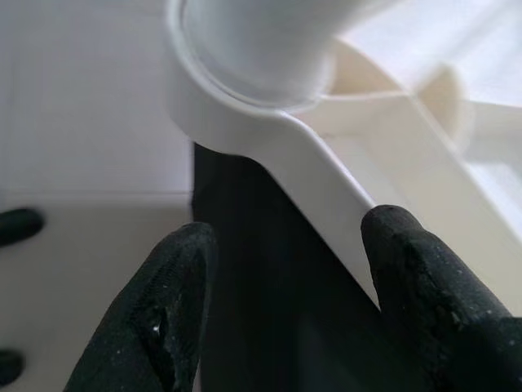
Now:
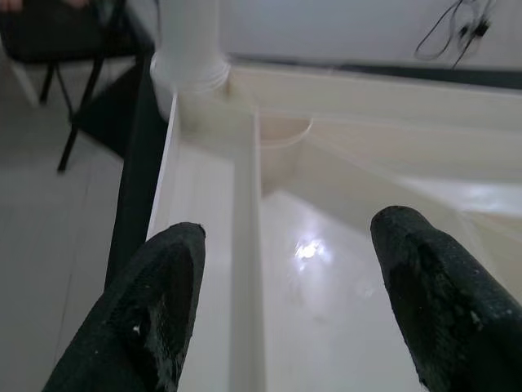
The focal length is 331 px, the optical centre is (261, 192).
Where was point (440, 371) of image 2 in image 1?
on the gripper
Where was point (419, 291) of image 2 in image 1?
on the gripper
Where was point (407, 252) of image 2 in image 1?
on the gripper
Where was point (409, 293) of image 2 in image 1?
on the gripper
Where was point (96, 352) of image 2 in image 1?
on the gripper
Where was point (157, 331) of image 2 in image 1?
on the gripper
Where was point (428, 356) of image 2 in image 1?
on the gripper
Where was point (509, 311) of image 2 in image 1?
on the gripper
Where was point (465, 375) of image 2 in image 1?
on the gripper
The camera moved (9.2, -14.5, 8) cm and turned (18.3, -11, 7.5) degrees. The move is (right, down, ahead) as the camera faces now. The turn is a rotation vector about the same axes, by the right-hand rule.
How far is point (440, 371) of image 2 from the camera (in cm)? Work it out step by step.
Match in image 1: it moves with the camera, so can't triangulate
Depth ≈ 6.7 cm
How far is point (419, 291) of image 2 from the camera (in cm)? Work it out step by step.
Match in image 1: it moves with the camera, so can't triangulate
Depth ≈ 7.2 cm
